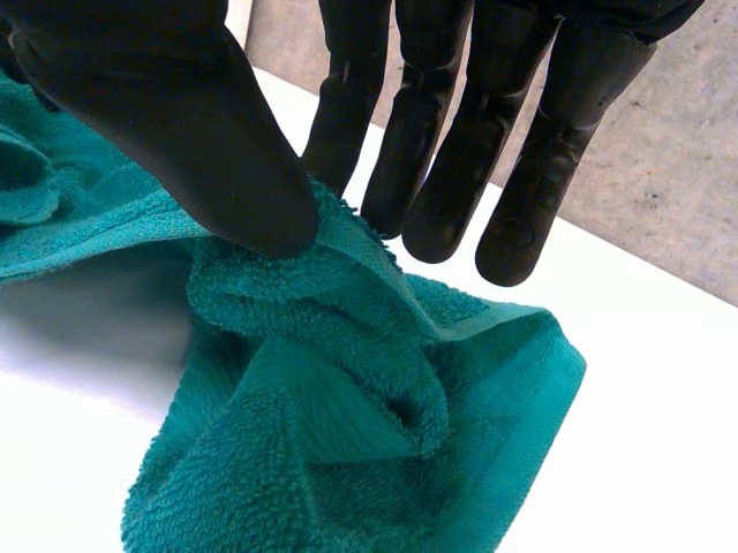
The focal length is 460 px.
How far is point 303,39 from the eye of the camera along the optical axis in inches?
32.84

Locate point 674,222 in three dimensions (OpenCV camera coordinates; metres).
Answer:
(0.388, -0.063, 0.565)

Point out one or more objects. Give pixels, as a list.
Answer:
- towel (345, 392)

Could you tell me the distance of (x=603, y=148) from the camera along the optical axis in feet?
1.941

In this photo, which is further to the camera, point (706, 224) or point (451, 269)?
point (706, 224)

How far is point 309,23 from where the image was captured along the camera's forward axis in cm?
81.8

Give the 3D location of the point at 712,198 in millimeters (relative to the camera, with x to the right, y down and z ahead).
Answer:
(415, -89, 538)

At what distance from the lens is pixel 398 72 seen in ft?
2.416

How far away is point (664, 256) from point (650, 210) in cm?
6.2

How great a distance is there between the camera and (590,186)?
0.611 m

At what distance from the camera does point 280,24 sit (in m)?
0.859

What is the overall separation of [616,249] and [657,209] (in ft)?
0.232

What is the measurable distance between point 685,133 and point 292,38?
66.5cm

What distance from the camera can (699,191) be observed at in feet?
1.781

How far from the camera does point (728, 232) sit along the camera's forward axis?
53.5 cm

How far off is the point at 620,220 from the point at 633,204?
0.083 ft
